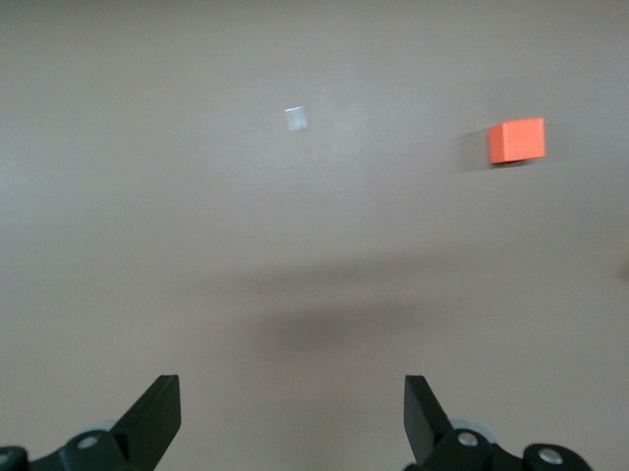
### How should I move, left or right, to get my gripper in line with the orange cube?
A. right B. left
A

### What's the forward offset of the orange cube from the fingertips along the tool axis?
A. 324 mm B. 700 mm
A

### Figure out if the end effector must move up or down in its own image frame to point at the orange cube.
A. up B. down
A

